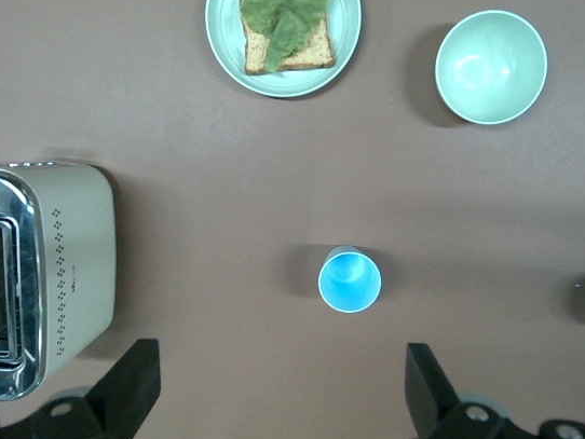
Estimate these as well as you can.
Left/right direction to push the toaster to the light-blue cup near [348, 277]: right.
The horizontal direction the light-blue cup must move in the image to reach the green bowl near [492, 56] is right.
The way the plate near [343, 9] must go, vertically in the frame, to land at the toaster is down.
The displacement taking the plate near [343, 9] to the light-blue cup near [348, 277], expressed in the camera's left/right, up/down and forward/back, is 10 mm to the right, 360 mm down and 50 mm forward.
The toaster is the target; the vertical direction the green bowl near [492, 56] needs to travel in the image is down.
